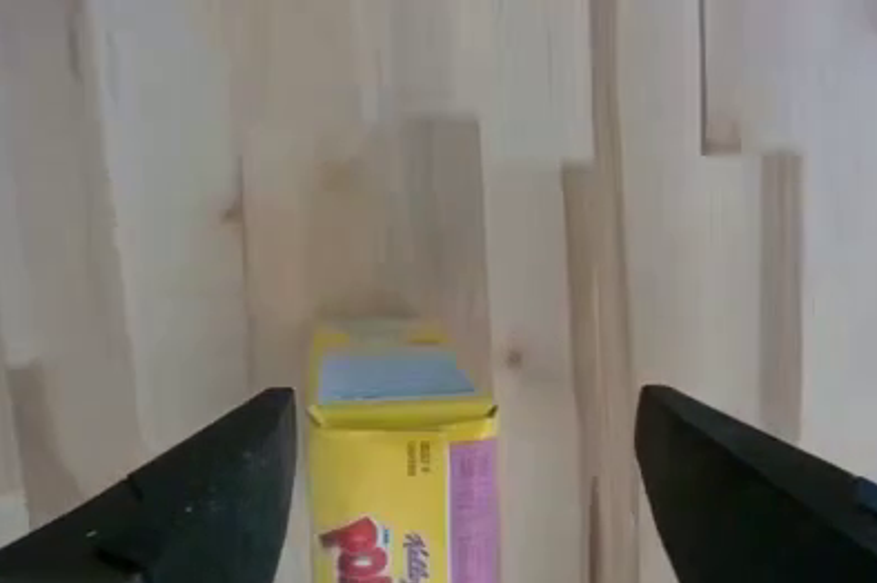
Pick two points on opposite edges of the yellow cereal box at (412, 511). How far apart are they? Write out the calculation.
Actual span ≈ 4.0 cm
Edges: (315, 514), (497, 510)
Span in pixels = sqrt((497 - 315)^2 + (514 - 510)^2) = 182 px
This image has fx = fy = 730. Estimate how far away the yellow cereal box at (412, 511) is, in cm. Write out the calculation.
Distance = focal length * actual span / span in pixels = 730 * 4.0 / 182 = 16.0 cm
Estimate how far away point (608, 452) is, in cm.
29.5
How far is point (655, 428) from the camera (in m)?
0.101
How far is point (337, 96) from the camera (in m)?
0.263
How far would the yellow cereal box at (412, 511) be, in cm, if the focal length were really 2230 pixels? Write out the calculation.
Distance = focal length * actual span / span in pixels = 2230 * 4.0 / 182 = 49.0 cm
